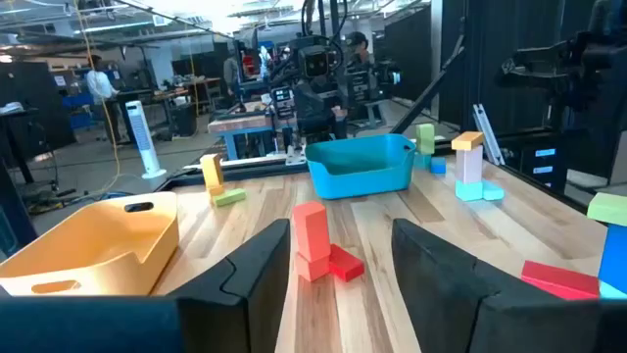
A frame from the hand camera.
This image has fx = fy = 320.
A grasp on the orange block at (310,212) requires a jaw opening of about 36 mm.
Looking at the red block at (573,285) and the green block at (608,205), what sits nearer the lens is the green block.
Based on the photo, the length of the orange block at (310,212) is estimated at 69 mm.
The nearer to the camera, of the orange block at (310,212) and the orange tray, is the orange block.
